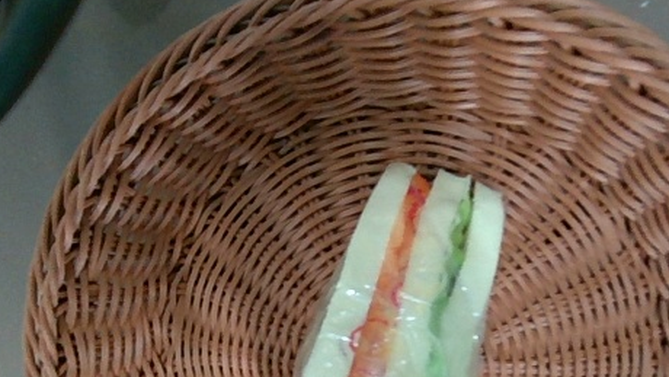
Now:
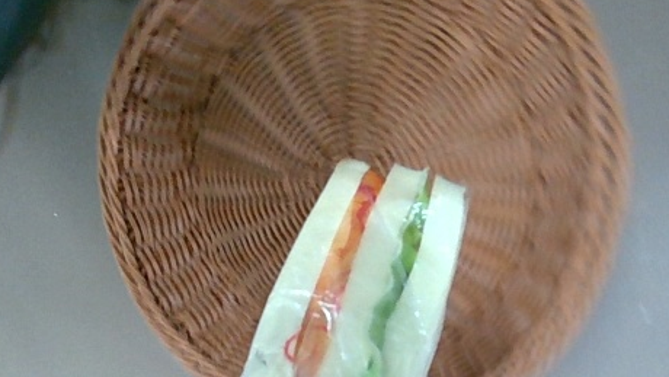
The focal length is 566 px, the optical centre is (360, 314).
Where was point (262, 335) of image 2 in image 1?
moved
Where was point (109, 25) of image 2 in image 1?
[99, 45]
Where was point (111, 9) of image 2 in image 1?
[107, 24]
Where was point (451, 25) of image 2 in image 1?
[595, 203]
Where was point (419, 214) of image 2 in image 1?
moved
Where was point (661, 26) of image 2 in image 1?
out of view
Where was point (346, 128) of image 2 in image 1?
hidden
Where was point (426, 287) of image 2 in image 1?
moved
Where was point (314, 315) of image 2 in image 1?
moved
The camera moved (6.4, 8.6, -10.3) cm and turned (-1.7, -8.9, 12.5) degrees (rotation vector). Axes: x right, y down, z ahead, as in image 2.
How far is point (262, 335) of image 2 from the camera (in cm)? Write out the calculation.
Same point in image 1: it moved, so can't triangulate
Estimated depth ~ 14.6 cm
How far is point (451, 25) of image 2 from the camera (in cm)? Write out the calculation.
Same point in image 1: (595, 203)
Lens distortion: small
Without the rotation = (595, 203) rotated by (1.7, 8.9, -12.5) degrees = (672, 113)
Parallax in x = 672 - 451 = 221 px
Pixels from centre = 672 - 360 = 312 px
Depth = (focal length * move right - pixels from centre * move ahead) / parallax = (566 * 6.4 - 312 * (-10.3)) / 221 = (3622.4 - (-3213.6)) / 221 = 6836 / 221 = 30.9 cm
